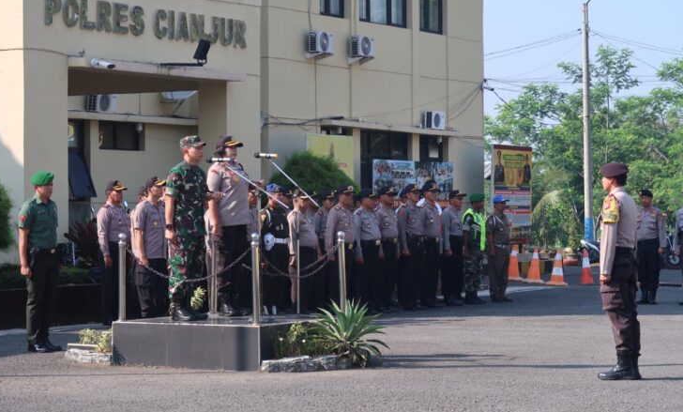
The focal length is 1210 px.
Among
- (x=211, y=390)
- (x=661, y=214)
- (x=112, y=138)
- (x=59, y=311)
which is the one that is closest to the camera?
(x=211, y=390)

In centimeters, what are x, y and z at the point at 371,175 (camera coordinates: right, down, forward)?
(73, -74, 2890)

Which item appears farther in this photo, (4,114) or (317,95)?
(317,95)

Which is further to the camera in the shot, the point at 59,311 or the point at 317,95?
the point at 317,95

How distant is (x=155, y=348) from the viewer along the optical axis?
479 inches

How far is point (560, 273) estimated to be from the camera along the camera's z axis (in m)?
26.5

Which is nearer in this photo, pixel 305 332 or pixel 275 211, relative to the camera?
pixel 305 332

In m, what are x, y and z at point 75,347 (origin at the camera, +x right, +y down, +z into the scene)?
(-2.86, 1.52, 12.96)

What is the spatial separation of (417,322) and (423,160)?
1372cm

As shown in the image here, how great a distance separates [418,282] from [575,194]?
4317cm

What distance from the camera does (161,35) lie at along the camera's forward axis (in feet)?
65.9

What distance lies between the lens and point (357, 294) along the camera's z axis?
19.1 meters

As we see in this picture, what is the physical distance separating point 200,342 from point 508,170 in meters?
19.0

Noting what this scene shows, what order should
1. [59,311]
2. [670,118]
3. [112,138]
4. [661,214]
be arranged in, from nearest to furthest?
[59,311] → [661,214] → [112,138] → [670,118]

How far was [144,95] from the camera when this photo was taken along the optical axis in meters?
27.1

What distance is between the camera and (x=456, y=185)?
103 feet

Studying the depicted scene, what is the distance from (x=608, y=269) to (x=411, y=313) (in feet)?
27.9

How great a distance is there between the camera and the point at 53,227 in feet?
44.6

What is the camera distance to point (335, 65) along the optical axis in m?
28.1

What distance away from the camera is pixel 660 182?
186 ft

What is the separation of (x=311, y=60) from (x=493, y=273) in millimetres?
8152

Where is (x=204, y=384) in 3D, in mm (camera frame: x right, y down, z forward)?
(-1217, 1589, 10747)

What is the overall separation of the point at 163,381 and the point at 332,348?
5.92 feet
